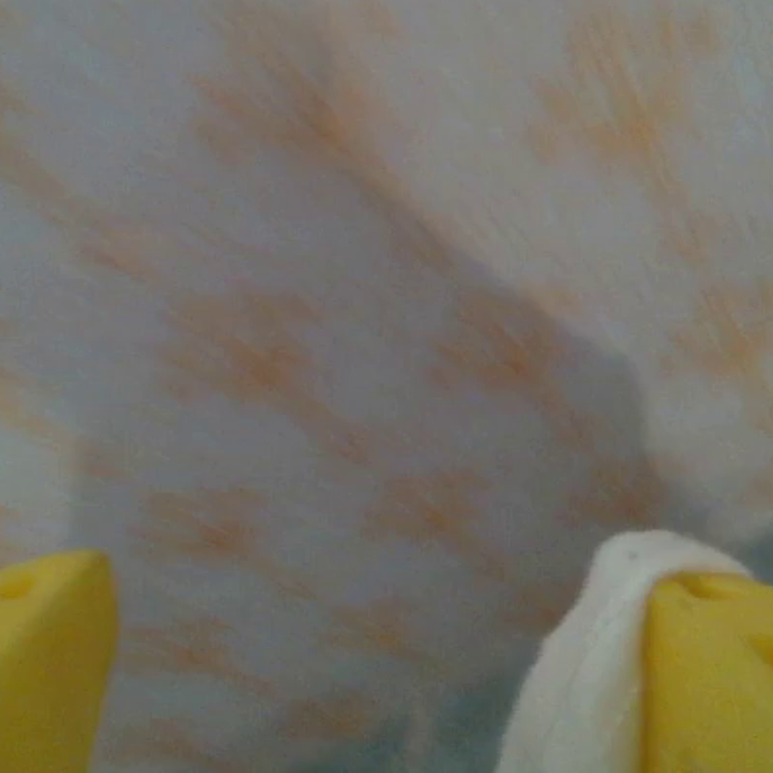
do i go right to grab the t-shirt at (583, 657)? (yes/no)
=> Yes
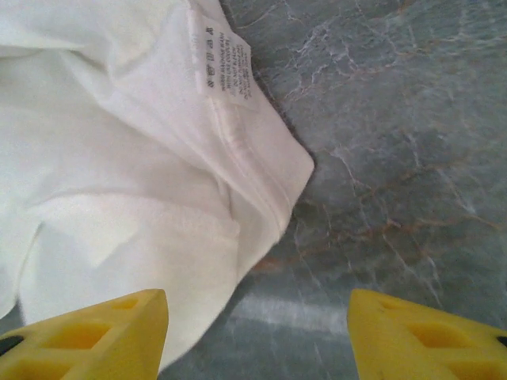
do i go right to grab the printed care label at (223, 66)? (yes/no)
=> No
